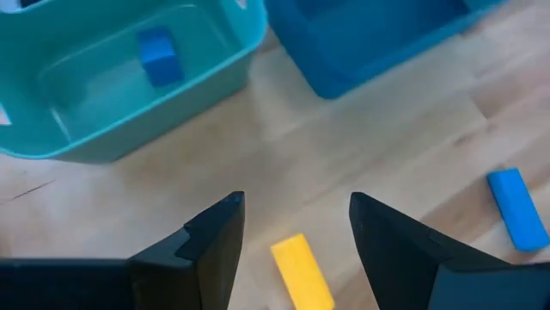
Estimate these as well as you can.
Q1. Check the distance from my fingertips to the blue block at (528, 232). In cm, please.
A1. 27.5 cm

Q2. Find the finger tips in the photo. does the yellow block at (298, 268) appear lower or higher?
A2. Lower

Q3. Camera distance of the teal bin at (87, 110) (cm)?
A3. 25.5 cm

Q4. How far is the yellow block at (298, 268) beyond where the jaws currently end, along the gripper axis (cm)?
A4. 7.9 cm

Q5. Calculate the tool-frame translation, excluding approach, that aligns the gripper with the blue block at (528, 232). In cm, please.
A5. Right: 22.5 cm, then down: 9.9 cm

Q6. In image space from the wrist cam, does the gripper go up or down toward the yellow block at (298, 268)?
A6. Down

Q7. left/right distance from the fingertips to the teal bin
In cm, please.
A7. Left: 18.6 cm

